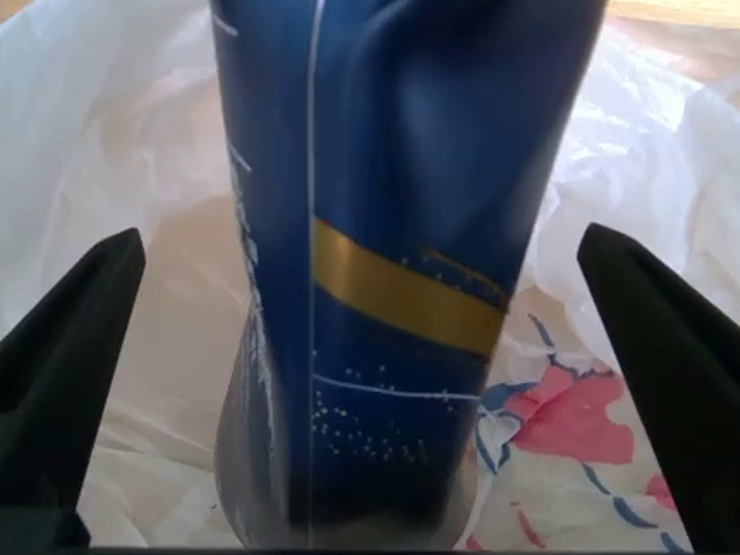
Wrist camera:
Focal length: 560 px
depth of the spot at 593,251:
120 mm.
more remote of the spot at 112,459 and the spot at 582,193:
The spot at 582,193.
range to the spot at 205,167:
173 mm.
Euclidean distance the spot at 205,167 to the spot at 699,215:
150 mm.
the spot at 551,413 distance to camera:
174 mm.
